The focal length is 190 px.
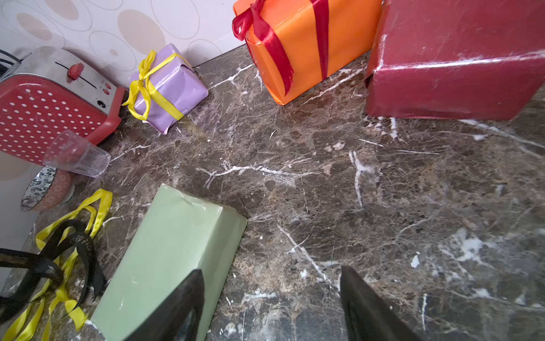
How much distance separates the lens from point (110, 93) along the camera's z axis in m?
0.542

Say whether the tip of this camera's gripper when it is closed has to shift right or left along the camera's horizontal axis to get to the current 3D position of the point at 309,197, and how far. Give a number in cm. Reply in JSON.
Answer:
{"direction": "right", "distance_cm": 5.0}

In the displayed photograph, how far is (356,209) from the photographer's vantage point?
226 millimetres

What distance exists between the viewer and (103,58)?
1.750 feet

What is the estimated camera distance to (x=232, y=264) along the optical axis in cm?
26.0

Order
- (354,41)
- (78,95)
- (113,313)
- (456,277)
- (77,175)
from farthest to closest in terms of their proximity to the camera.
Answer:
(77,175)
(78,95)
(354,41)
(113,313)
(456,277)

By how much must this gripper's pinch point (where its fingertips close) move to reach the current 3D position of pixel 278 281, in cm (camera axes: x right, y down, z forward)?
(0.8, 7.5, 13.4)

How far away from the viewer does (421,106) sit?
21.8 cm

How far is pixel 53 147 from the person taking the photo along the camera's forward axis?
0.442m

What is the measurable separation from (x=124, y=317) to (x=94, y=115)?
47.6 centimetres

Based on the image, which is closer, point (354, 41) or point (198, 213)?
point (198, 213)

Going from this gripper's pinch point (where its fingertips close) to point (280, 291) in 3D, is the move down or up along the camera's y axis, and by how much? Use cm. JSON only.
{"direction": "down", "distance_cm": 8.3}

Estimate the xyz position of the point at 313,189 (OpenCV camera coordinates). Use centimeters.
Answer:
(5.7, 2.6, 25.6)

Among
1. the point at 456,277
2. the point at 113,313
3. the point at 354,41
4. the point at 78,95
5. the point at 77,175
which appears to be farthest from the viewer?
the point at 77,175

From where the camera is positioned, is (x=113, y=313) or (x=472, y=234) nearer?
(x=472, y=234)

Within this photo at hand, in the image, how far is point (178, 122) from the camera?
0.438m

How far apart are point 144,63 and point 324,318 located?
54.0cm

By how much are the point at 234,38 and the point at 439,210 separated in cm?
53.5

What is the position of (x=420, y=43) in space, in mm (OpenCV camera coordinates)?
(151, -118, 192)

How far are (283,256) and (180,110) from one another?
1.181 feet

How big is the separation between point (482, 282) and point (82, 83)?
77.9cm

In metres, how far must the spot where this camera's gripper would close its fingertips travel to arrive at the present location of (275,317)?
0.160

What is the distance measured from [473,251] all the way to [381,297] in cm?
9.2

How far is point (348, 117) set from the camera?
278mm

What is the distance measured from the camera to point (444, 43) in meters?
0.182

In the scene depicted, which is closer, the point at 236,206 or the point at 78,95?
the point at 236,206

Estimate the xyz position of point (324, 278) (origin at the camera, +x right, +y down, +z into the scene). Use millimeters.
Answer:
(59, 113, 211)
